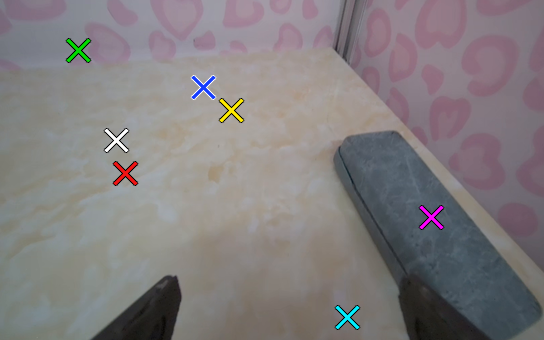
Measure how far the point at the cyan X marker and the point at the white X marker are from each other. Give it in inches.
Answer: around 10.6 inches
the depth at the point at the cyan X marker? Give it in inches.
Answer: around 6.0 inches
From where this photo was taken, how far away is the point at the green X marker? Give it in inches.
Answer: around 14.3 inches
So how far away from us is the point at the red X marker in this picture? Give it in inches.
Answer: around 8.9 inches
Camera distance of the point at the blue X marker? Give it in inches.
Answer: around 12.7 inches
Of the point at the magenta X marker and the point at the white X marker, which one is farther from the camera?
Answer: the point at the white X marker
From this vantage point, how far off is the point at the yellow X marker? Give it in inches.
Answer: around 11.5 inches
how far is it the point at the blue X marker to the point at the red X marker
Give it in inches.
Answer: around 6.0 inches
